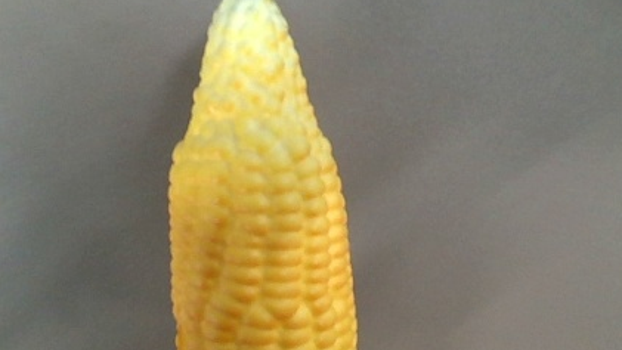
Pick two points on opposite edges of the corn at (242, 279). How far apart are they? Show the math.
True span ~ 4.2 cm
Edges: (172, 285), (350, 270)
Span in the image = sqrt((350 - 172)**2 + (285 - 270)**2) = 179 px
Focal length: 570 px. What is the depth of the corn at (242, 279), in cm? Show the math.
Distance from the camera = focal length * true span / span in the image = 570 * 4.2 / 179 = 13.4 cm
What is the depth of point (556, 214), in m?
0.24
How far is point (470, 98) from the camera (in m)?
0.21
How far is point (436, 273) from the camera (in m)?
0.24
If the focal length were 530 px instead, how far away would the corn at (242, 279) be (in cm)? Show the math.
Distance from the camera = focal length * true span / span in the image = 530 * 4.2 / 179 = 12.4 cm
